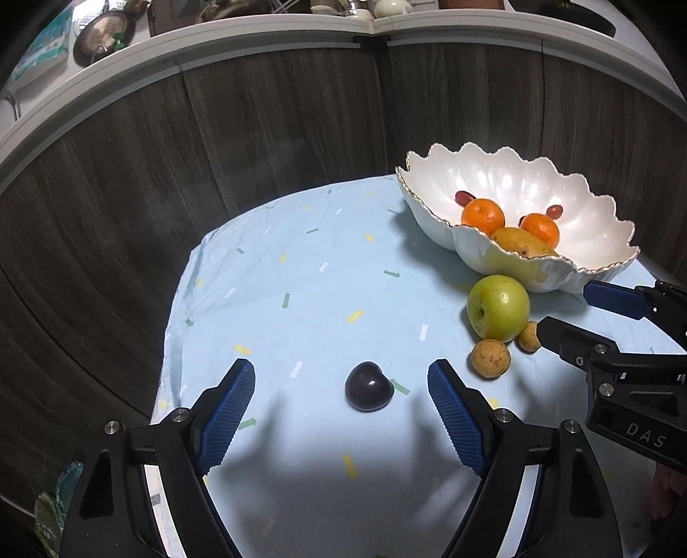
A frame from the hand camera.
[request] How much further away from here is the spot at <389, 155> than the spot at <446, 466>?
[reply] 0.511 metres
[request] What is the depth value of the dark plum seen at <369, 391>?
[reply] 0.141 metres
[request] How far off is the dark plum seen at <369, 391> from the blue cloth seen at <300, 257>?
[reply] 0.173 metres
[request] Quick check: how far is the spot at <542, 265> from the spot at <310, 239>?
[reply] 0.236 metres
[request] Of the spot at <310, 239> and the spot at <262, 189>, which is a longer way from the camera?
[reply] the spot at <262, 189>
[request] The spot at <468, 366>: how much farther than the spot at <325, 473>?
[reply] 0.037 metres
[request] Depth-wise, which is further back, the spot at <542, 265> or the blue cloth seen at <300, 257>?
[reply] the blue cloth seen at <300, 257>
